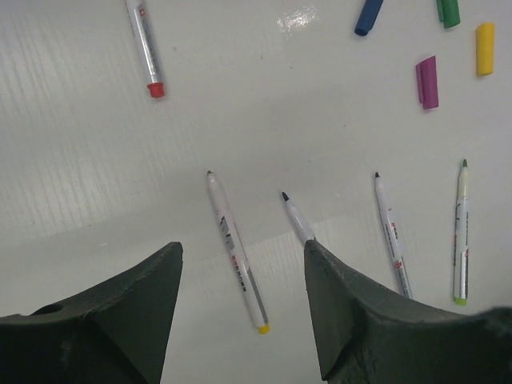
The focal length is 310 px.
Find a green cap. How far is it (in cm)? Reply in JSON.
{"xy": [452, 20], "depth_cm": 25.5}
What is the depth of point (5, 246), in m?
0.194
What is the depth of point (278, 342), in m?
0.248
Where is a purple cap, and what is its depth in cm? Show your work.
Position in the image: (426, 70)
Edge pixels: (425, 60), (429, 109)
Size in pixels = √((429 - 425)² + (109 - 60)²) = 49 px
Real size ≈ 4.0 cm
Distance = focal length · real size / size in pixels = 310 · 4.0 / 49 = 25.3 cm
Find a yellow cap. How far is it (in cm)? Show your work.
Position in the image: (486, 30)
Edge pixels: (486, 22), (486, 74)
Size in pixels = 74 - 22 = 52 px
Real size ≈ 4.3 cm
Distance = focal length · real size / size in pixels = 310 · 4.3 / 52 = 25.6 cm
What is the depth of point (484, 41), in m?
0.266
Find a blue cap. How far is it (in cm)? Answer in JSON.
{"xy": [369, 15], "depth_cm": 23.4}
